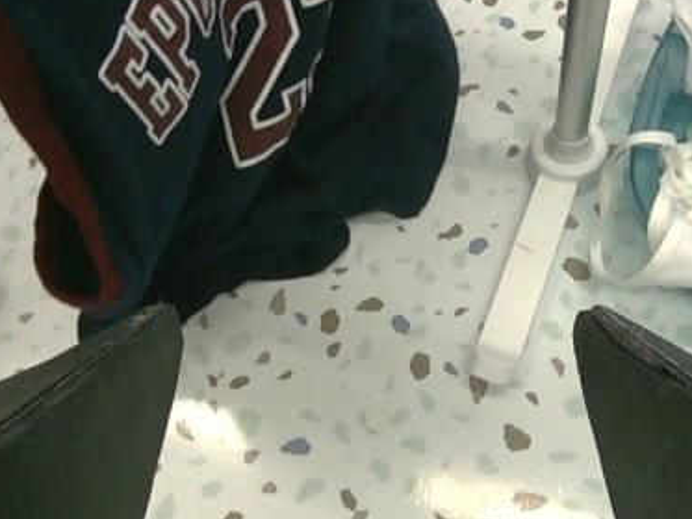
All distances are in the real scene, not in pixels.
From the point at x=76, y=128 to the point at x=477, y=408 it is 30.4 cm.
Measured from the camera, the point at x=440, y=466 is 46.2 cm away.
Taking depth into account, the point at x=386, y=156 and the point at x=75, y=514 are 46.0 cm apart.
Seen from the camera, the point at x=477, y=408 lies at a depth of 47.5 cm.
